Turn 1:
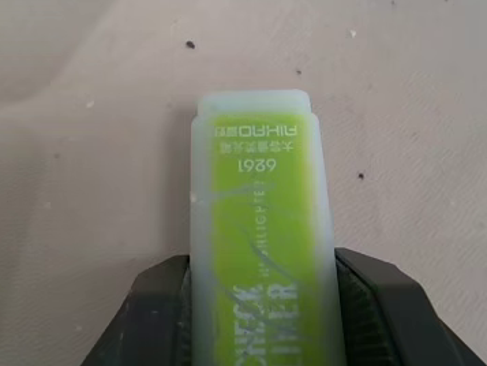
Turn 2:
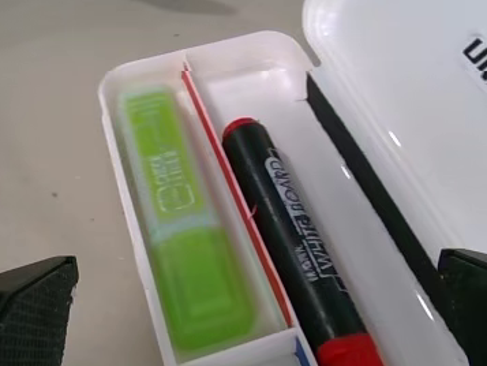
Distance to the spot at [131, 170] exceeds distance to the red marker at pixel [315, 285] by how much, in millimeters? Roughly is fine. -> 43
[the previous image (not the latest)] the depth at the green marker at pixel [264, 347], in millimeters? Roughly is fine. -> 80
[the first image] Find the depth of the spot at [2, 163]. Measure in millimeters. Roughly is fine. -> 114
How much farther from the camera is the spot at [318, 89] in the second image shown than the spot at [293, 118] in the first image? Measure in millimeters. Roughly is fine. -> 122
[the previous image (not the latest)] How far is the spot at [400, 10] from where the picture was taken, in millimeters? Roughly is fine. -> 145
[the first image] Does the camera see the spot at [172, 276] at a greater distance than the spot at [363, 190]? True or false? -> false
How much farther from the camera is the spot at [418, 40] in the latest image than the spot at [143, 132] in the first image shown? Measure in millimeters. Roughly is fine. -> 73
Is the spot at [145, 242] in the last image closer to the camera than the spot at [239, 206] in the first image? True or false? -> false
